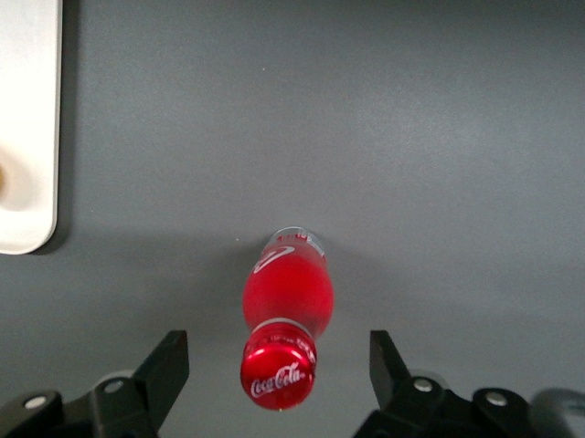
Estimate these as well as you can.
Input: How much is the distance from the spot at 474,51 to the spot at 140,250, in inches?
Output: around 13.0 in
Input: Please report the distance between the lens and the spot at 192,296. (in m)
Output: around 0.310 m
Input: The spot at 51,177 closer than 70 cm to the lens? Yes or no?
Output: yes
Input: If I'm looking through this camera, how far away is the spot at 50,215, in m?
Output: around 0.296 m
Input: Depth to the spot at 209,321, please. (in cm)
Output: around 31.3 cm
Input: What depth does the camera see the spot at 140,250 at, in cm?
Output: around 30.5 cm
